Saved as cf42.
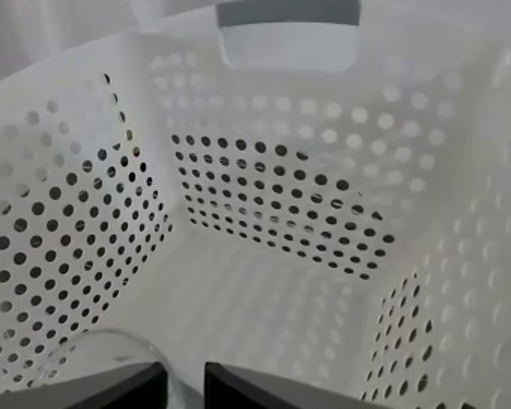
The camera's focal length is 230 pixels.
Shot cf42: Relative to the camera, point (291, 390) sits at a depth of 6.6 cm.
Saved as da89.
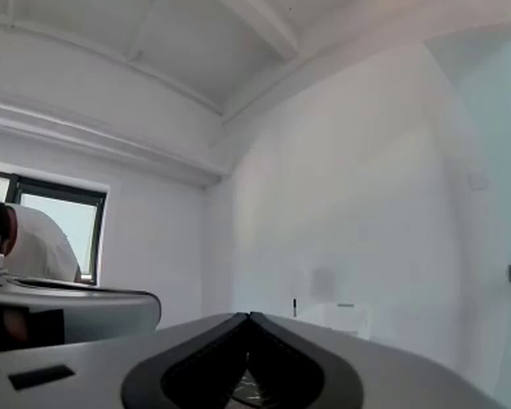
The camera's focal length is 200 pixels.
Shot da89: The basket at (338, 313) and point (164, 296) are 162.9 cm apart.
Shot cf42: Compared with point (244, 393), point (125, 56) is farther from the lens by 8.3 cm.
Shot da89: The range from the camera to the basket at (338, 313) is 80.8 cm.
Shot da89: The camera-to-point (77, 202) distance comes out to 156.1 cm.
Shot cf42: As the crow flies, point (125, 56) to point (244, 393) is 22.1 cm.
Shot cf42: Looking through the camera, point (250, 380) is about 7.2 cm away.
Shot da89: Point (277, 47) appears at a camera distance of 176.7 cm.
